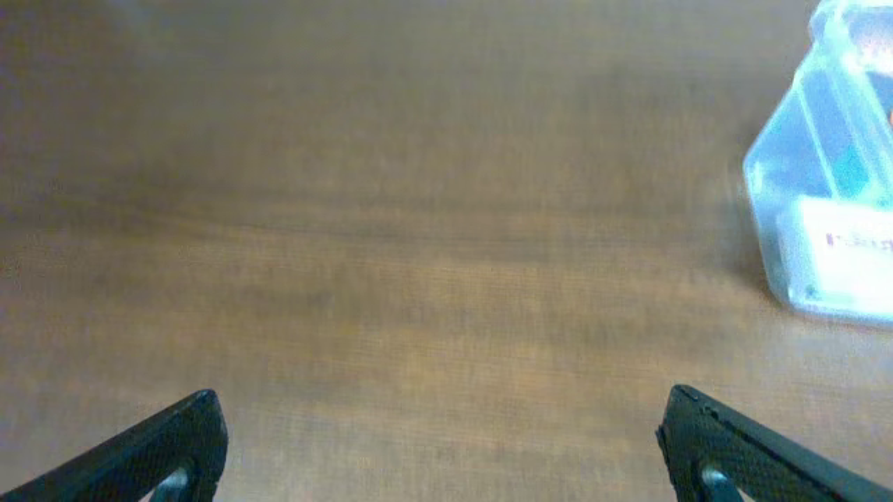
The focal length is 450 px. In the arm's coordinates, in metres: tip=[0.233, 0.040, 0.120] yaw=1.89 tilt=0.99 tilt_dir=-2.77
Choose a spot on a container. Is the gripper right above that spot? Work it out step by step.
Container: at (819, 155)
Where the gripper would land: (465, 472)
Gap right in the picture ≈ 0.186 m
Gap up in the picture ≈ 0.142 m
Picture right, in the arm's axes = (cos(yaw), sin(yaw)) = (cos(1.89), sin(1.89)) = (-0.314, 0.949)
Picture up, in the arm's axes = (-sin(yaw), cos(yaw)) = (-0.949, -0.314)
Move = gap right · picture right + gap up · picture up = 0.186 · (-0.314, 0.949) + 0.142 · (-0.949, -0.314) = (-0.193, 0.132) m
New position = tip + move = (0.233, 0.040) + (-0.193, 0.132) = (0.040, 0.172) m
Length of the move = √((-0.193)² + 0.132²) = 0.234 m
Lined up (within 0.02 m)? 0.234 ≥ 0.02, so no
